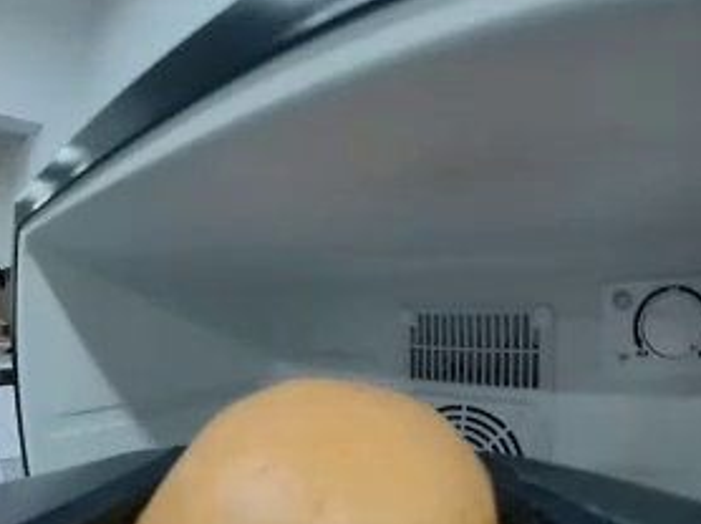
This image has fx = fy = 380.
Input: What is the longest measurement of the vent grille at (455,346)?
Output: 8.9 cm or so.
Input: What is the depth value of the vent grille at (455,346)?
Output: The camera is 24.7 cm from the vent grille at (455,346).
